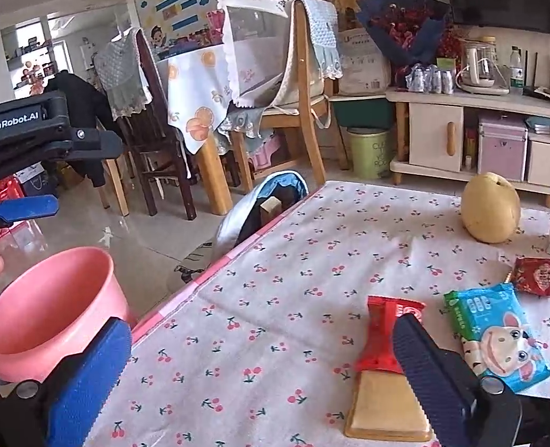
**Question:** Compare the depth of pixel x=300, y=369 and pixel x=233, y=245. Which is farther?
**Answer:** pixel x=233, y=245

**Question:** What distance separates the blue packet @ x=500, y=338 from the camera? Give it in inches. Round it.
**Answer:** 8 inches

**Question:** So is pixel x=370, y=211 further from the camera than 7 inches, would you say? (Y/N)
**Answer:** Y

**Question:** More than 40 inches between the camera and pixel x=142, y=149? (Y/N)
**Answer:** Y

